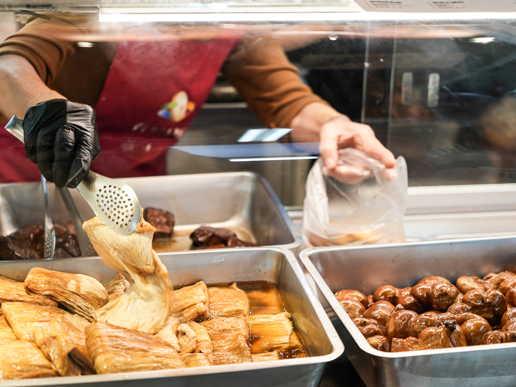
I'm curious how wide the clear plastic bag @ (355, 203) is. Give it in cm.
Answer:
12.3 cm
